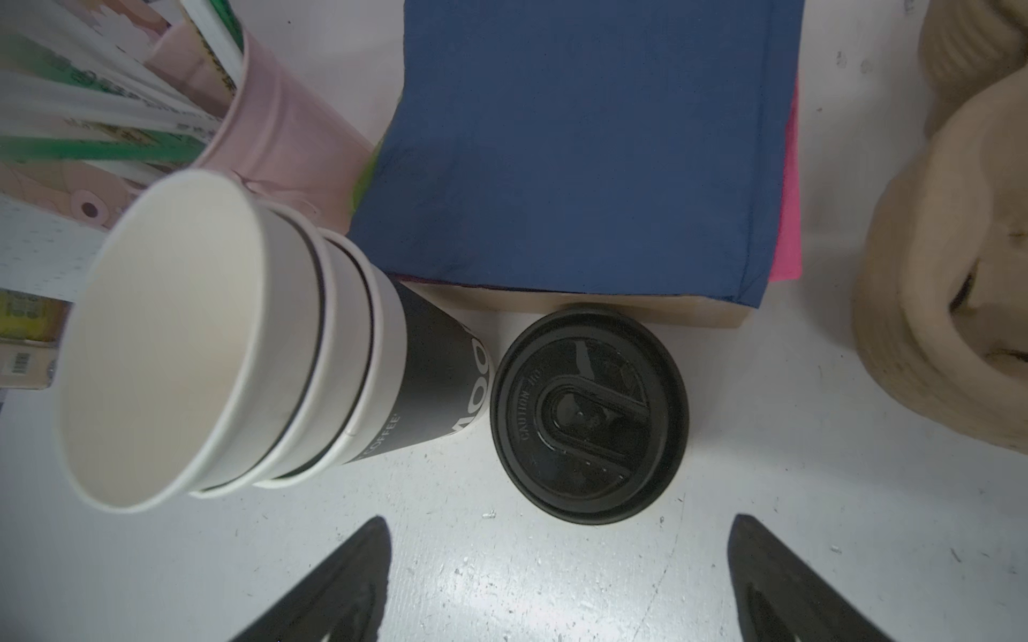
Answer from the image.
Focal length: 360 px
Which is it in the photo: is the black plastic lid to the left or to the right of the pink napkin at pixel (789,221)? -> left
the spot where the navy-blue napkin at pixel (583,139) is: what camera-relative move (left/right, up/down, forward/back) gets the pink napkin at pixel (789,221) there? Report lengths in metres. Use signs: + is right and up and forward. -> -0.070, +0.045, +0.034
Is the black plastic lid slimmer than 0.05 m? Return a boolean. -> false
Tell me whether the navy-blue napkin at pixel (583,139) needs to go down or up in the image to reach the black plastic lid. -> down
